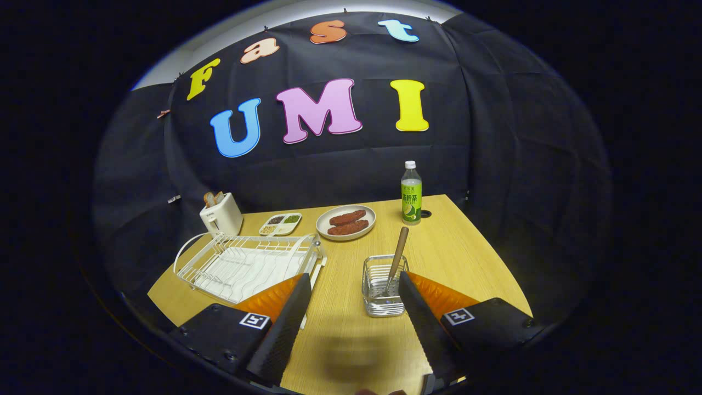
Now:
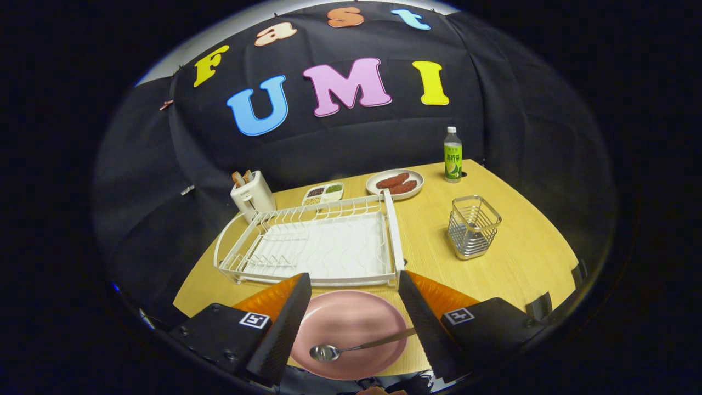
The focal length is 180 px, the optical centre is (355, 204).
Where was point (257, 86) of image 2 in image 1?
[236, 108]
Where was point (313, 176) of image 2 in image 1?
[281, 203]
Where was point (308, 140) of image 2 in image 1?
[276, 167]
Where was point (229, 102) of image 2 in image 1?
[212, 121]
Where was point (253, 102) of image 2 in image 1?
[231, 124]
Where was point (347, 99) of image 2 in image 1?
[316, 126]
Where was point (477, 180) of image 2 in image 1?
[438, 223]
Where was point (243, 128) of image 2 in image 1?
[222, 149]
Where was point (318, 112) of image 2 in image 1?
[286, 139]
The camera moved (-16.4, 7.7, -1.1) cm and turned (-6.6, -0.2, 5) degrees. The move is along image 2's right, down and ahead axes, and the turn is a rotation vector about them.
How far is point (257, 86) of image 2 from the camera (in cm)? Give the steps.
Same point in image 1: (236, 108)
Lens distortion: too large to triangulate
Depth by eye ≈ 54.3 cm
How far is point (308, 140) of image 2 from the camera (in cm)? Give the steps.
Same point in image 1: (276, 167)
Lens distortion: too large to triangulate
Depth by eye ≈ 72.9 cm
